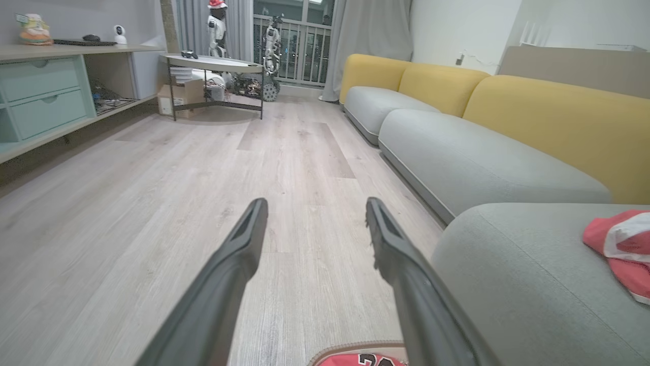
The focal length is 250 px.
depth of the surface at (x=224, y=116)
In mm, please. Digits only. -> 2183
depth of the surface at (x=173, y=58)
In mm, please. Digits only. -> 1693
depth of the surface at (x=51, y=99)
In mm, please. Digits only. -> 1039
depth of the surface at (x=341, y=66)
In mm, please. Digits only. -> 3346
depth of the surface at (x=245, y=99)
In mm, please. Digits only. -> 2912
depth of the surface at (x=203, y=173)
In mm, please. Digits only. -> 1248
